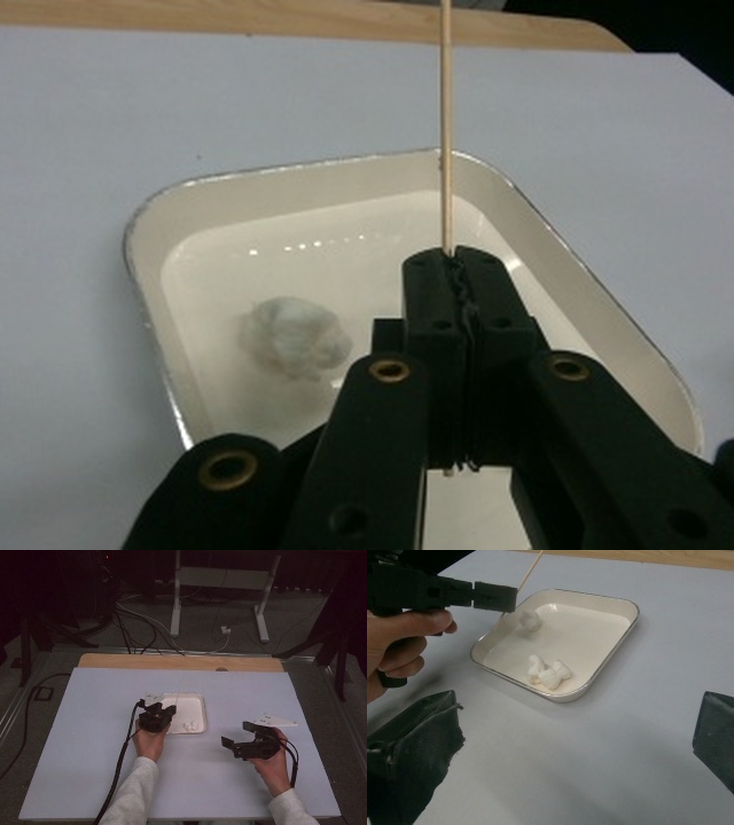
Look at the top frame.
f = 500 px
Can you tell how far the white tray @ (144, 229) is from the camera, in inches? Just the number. 6.1
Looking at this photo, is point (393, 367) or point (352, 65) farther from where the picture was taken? point (352, 65)
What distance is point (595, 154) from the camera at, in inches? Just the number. 11.1
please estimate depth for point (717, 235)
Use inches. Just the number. 10.3
